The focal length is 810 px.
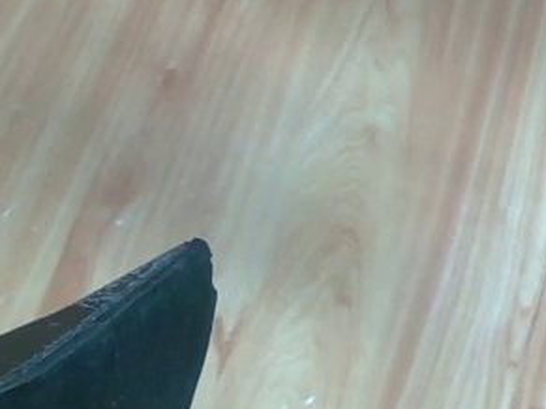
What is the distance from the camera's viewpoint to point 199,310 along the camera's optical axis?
0.149 meters

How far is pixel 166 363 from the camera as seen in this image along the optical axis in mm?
131

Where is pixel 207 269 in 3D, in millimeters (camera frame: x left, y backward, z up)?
(11, -155, -12)

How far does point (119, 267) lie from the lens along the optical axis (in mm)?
344

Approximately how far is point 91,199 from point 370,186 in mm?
116

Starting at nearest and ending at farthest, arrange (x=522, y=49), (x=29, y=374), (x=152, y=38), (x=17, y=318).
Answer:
1. (x=29, y=374)
2. (x=17, y=318)
3. (x=152, y=38)
4. (x=522, y=49)

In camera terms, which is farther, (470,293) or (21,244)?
(470,293)

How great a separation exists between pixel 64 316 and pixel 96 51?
0.841ft

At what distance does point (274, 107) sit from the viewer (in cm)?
36.4

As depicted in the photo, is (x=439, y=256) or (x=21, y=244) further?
(x=439, y=256)

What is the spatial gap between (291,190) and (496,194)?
0.098 meters

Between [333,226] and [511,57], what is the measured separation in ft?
0.412

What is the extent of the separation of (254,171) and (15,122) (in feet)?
0.309

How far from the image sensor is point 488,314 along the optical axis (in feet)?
1.203

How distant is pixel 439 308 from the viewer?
1.191 ft

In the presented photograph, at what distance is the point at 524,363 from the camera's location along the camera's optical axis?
1.200 feet

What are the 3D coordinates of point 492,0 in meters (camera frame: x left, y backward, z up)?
(-0.109, -0.391, 0.102)

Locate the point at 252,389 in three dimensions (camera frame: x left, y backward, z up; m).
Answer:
(0.007, -0.345, -0.075)

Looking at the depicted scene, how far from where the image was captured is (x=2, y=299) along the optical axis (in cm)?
33.5

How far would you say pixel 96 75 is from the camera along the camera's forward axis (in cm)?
35.3

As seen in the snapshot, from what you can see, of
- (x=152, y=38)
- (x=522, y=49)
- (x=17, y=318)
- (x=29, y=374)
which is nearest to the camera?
(x=29, y=374)

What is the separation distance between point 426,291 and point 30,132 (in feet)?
0.580

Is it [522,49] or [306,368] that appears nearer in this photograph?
[306,368]
